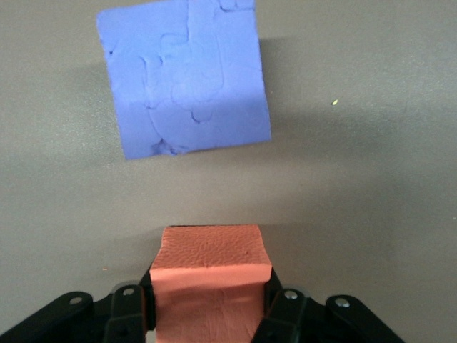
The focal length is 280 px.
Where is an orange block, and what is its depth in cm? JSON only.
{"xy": [210, 271], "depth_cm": 12.3}
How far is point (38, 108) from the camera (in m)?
0.163
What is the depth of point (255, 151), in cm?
16.8
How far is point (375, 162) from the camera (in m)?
0.170
